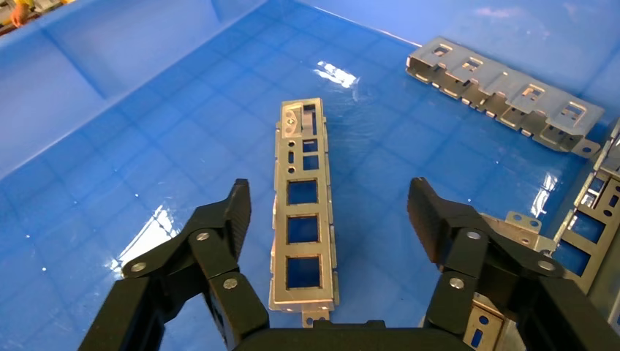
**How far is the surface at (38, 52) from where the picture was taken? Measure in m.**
0.200

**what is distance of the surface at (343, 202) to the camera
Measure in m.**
0.184

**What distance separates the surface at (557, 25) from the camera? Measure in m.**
0.178

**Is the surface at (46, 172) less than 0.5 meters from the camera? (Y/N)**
Y

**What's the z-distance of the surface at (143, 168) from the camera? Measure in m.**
0.212

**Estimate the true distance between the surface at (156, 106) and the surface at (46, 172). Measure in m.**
0.086

